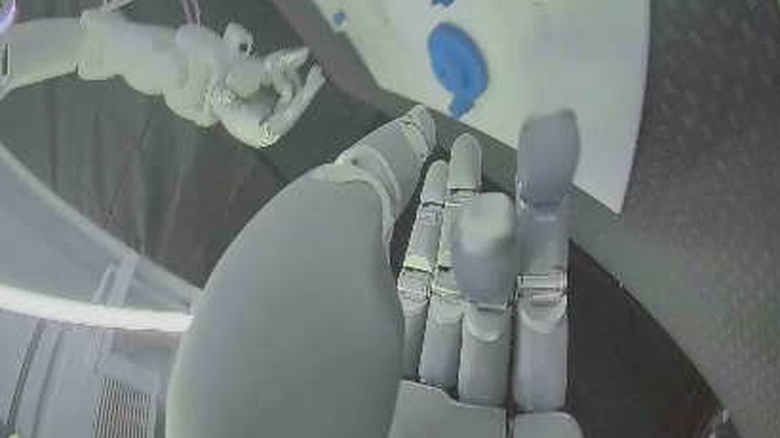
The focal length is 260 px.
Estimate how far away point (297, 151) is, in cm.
125.8
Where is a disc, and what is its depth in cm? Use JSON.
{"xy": [457, 65], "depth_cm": 18.5}
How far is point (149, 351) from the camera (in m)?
1.52
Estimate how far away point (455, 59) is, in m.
0.18
